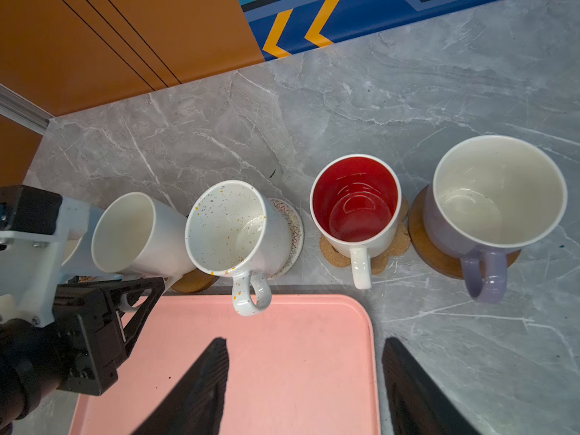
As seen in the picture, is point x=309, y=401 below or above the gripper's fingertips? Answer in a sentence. In the picture, point x=309, y=401 is below the gripper's fingertips.
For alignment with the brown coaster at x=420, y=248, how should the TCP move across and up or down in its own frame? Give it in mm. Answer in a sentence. It's 126 mm right and 69 mm down.
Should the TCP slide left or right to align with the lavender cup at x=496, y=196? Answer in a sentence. I'd say right.
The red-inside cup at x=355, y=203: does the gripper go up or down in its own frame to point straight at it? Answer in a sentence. The gripper should go down.
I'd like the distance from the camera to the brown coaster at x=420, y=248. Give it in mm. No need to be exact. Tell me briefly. Estimated at 269 mm.
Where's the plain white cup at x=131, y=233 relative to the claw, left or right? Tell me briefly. Left, as far as I can tell.
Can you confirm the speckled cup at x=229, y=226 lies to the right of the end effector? no
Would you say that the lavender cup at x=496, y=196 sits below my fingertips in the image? No.
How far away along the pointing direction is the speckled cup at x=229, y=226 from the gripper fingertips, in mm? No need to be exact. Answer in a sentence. The speckled cup at x=229, y=226 is 208 mm ahead.
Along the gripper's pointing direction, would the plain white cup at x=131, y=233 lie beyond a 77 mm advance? yes
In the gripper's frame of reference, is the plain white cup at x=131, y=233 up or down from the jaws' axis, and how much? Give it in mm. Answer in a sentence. Shift 67 mm down.
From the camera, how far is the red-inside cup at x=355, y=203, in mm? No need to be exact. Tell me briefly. Looks like 302 mm.
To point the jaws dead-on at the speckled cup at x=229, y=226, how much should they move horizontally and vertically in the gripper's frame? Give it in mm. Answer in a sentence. Move the gripper 97 mm left and 68 mm down.
